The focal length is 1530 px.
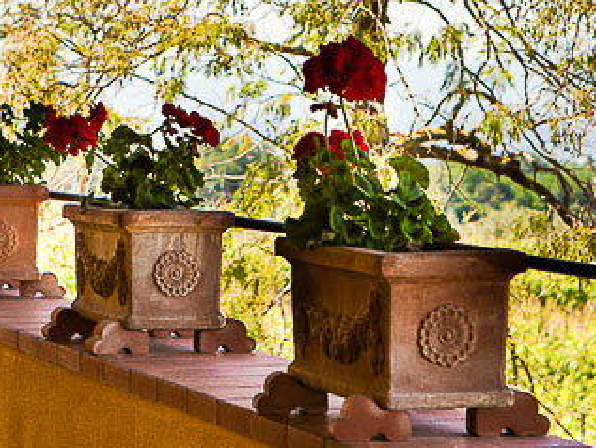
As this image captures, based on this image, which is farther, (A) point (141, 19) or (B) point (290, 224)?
(A) point (141, 19)

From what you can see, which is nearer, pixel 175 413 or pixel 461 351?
pixel 461 351

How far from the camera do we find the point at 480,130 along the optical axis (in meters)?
7.61

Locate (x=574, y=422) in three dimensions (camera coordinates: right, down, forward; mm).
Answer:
(1442, 1039, 8124)

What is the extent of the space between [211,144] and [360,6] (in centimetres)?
506

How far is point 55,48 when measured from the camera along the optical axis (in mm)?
8643

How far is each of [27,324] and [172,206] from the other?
557 millimetres

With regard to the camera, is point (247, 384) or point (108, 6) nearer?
point (247, 384)

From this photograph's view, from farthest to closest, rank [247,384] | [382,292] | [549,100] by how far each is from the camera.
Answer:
[549,100] > [247,384] > [382,292]

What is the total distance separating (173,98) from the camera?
8118mm

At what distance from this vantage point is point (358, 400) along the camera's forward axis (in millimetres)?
2069

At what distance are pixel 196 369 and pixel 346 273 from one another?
69cm

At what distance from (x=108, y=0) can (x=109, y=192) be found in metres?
5.64

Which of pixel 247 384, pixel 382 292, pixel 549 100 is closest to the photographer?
pixel 382 292

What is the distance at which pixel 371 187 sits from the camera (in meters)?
2.16

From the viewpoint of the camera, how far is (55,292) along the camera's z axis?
395 centimetres

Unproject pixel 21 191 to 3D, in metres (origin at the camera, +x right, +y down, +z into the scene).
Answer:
(-0.69, -0.08, 3.79)

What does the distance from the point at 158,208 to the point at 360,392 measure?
3.22ft

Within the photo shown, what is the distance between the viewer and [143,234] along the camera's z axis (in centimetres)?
289

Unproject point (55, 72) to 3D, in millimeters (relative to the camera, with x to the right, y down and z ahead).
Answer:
(-1397, -873, 8714)

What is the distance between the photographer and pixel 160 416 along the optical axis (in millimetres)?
2648

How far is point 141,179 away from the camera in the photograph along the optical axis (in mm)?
2997

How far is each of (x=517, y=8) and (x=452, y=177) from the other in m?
0.90
